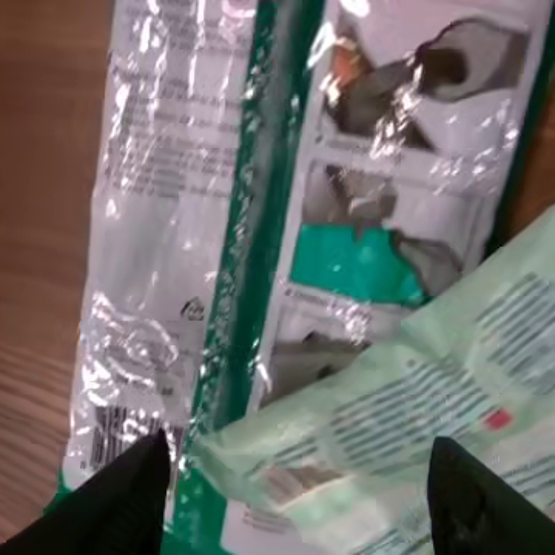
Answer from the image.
* **forward fingertip travel left to the pale green packet located at 474,390 (centimeters):** 3.0
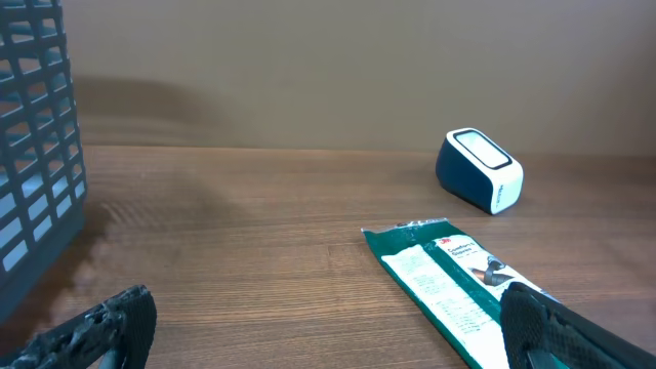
* **forward fingertip travel left to the scanner (centimeters):** 36.2
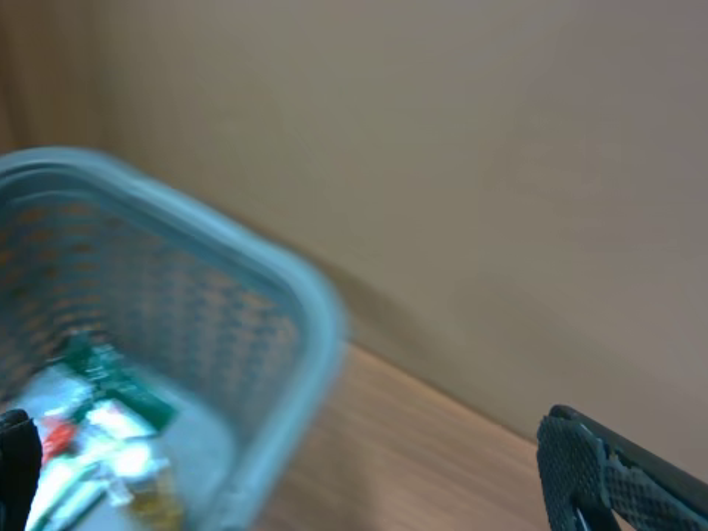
* **forward fingertip travel left to the grey basket located at 186,221 (centimeters):** 26.5
